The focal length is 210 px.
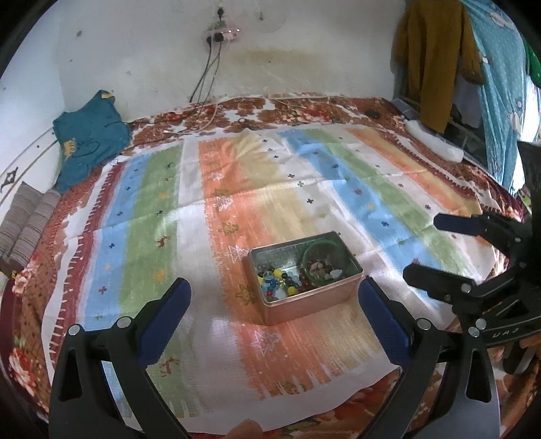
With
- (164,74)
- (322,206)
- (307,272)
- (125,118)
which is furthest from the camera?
(125,118)

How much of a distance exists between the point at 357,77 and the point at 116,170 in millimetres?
1391

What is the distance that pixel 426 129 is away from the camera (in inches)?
33.62

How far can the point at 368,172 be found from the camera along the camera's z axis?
58.3 centimetres

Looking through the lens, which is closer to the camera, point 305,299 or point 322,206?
point 305,299

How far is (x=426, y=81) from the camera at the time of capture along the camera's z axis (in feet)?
2.412

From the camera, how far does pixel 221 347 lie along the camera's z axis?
0.231 meters

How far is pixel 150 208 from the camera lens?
17.03 inches

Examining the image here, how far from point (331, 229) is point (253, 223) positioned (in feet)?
0.515

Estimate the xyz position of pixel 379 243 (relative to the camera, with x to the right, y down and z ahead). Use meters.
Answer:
(0.212, 0.041, 0.379)

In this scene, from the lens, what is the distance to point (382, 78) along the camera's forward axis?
1.027 meters

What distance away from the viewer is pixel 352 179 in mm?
537

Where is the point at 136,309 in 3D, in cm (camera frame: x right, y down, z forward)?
(-21.9, 13.8, 25.8)

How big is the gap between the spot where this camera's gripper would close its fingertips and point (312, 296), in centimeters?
13.4

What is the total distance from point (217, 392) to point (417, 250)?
44.1cm

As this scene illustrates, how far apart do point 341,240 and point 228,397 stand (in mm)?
270

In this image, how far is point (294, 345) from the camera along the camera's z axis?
0.783ft

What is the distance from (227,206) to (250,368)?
32.4cm

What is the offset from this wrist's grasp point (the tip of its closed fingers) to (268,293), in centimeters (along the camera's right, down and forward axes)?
(-0.8, 7.1, 16.8)

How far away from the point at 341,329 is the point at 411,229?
308mm

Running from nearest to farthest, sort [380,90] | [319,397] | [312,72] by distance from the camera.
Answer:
[319,397]
[312,72]
[380,90]

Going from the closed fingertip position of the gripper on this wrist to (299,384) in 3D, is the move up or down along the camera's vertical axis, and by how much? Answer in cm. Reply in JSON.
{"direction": "down", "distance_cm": 15.7}

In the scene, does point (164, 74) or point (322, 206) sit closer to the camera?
point (322, 206)

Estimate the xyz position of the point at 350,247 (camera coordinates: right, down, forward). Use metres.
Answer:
(0.140, 0.046, 0.362)

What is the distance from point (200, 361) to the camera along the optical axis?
213mm

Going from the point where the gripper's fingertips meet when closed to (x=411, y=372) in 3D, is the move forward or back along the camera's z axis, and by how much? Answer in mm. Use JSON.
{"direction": "back", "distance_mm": 86}

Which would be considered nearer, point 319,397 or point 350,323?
point 319,397
